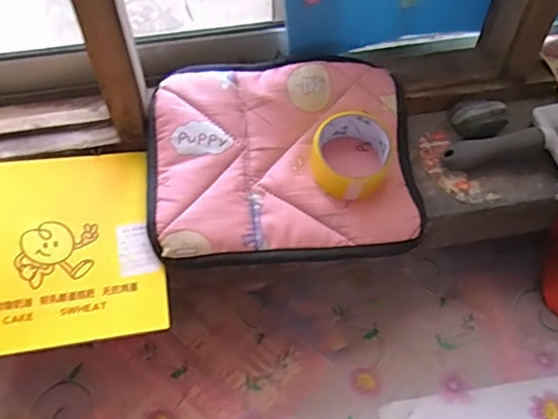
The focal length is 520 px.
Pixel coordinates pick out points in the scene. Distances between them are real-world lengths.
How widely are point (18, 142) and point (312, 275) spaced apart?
401mm

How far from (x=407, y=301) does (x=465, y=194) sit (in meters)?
0.162

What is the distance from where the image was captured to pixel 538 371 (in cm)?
61.5

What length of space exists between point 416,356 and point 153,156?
39.2 cm

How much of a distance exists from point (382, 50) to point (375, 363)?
1.373ft

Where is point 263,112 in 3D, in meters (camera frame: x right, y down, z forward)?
(-0.018, -0.115, 0.617)

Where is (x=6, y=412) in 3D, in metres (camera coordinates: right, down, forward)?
(-0.313, 0.233, 0.597)

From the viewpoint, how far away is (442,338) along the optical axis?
0.643 m

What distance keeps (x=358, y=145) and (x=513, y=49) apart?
22.7cm

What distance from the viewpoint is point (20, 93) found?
2.149ft

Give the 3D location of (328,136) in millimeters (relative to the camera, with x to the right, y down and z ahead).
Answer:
(57, -84, 597)

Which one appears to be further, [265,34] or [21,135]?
[265,34]

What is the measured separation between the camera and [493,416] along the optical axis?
1.917ft

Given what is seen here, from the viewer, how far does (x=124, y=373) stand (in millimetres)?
624

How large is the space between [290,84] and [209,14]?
0.166 meters

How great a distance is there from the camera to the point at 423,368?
622mm

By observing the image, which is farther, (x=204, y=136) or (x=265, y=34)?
(x=265, y=34)

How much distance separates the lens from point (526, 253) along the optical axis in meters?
0.698

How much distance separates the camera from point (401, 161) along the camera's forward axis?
0.601 meters

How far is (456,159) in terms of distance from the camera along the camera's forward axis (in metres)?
0.606

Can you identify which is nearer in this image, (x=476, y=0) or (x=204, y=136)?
(x=204, y=136)
